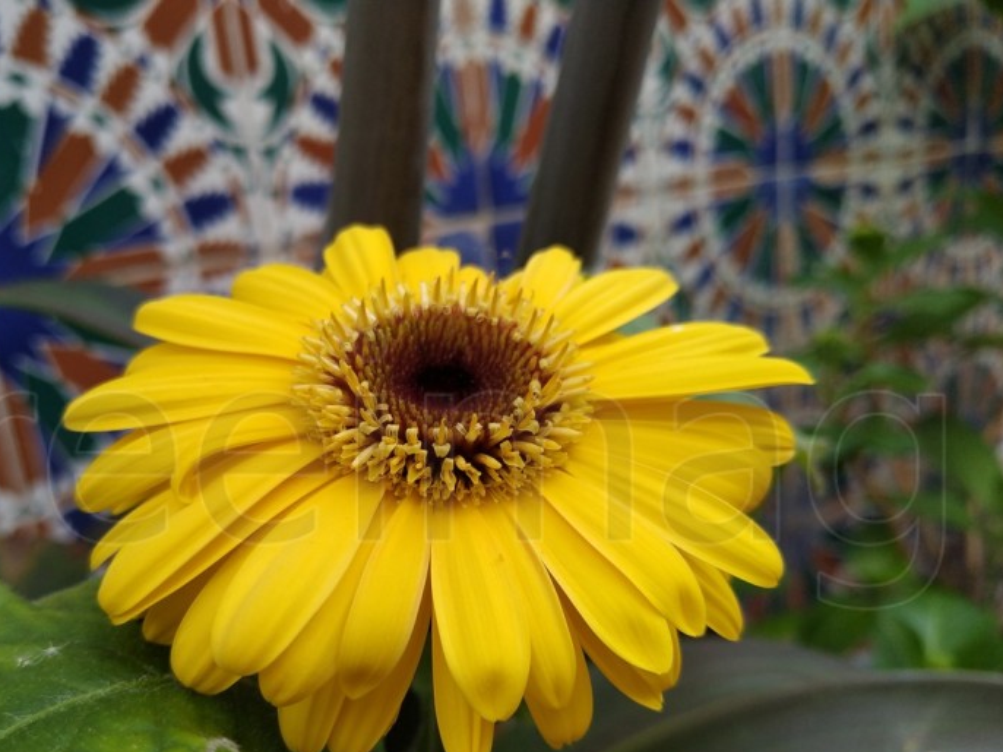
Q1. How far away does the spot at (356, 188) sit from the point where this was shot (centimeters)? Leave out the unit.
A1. 21.6

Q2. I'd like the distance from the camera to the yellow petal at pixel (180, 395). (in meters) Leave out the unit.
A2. 0.165

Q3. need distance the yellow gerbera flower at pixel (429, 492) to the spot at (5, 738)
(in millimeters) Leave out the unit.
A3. 59

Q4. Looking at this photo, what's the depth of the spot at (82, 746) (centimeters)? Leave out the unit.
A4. 14.0

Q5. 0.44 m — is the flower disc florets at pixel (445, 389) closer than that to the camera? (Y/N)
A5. Y

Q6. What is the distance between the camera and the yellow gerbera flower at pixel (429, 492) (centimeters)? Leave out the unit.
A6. 16.0

